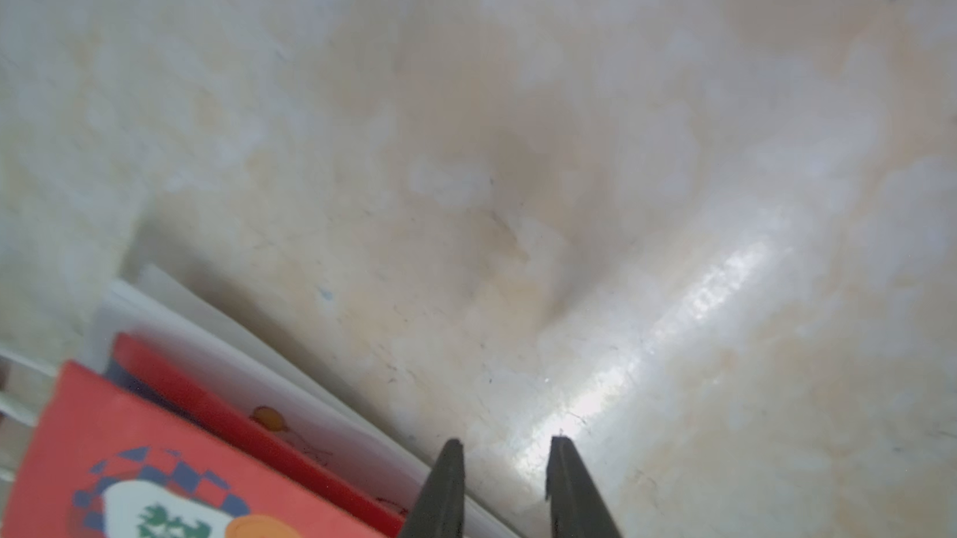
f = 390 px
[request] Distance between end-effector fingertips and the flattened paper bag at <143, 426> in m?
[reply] 0.102 metres
